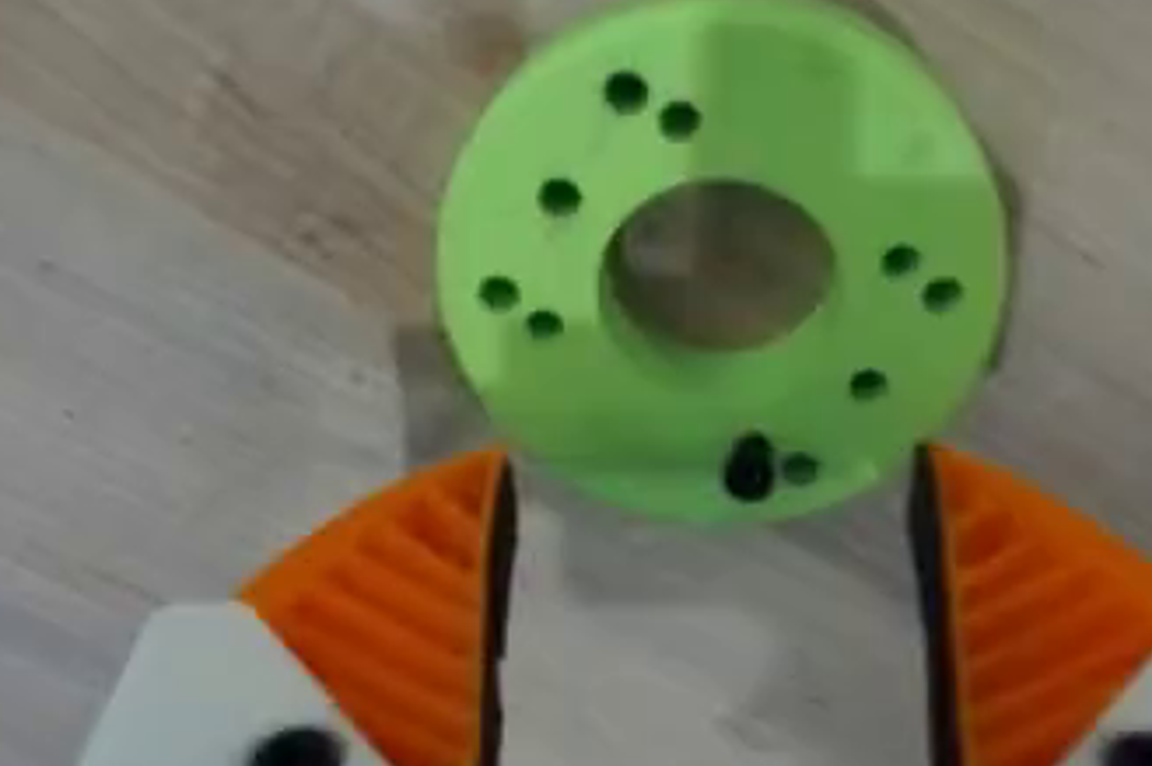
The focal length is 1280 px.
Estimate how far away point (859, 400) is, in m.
0.206
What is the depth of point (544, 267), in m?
0.196
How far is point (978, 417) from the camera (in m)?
0.228
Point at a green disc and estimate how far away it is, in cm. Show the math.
Location: (726, 85)
Endpoints: (439, 251), (1003, 251)
Span in pixels = 1003 − 439 = 564 px
Physical span ≈ 8.5 cm
Depth = focal length × physical span / span in pixels = 1280 × 8.5 / 564 = 19.3 cm
